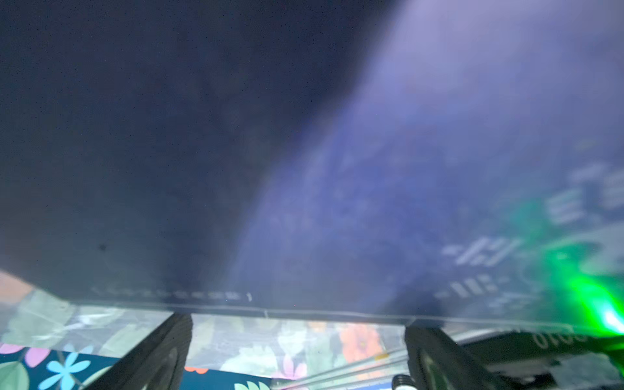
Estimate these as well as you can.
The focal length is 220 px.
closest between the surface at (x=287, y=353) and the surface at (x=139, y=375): the surface at (x=139, y=375)
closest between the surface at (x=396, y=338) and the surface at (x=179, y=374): the surface at (x=179, y=374)
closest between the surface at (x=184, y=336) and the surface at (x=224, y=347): the surface at (x=184, y=336)
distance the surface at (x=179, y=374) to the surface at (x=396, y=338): 10.7 centimetres
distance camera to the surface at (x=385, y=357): 14.7 centimetres
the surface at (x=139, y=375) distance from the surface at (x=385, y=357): 14.4 centimetres
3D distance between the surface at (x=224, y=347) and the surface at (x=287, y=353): 4.4 centimetres
